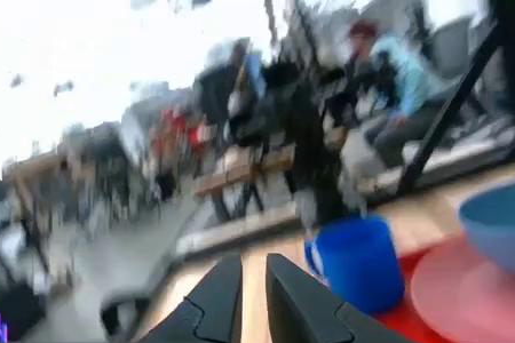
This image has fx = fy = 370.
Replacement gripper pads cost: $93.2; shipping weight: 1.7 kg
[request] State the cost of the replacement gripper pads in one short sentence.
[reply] The replacement gripper pads cost $93.2.
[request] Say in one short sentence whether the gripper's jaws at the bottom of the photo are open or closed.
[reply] The gripper's jaws are slightly open, with a gap between them.
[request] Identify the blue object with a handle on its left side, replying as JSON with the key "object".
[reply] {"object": "mug"}
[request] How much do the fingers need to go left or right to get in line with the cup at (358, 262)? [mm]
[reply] Right by 135 mm
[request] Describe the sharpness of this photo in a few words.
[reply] Blurry, especially the background.
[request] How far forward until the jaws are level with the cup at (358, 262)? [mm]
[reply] Around 262 mm
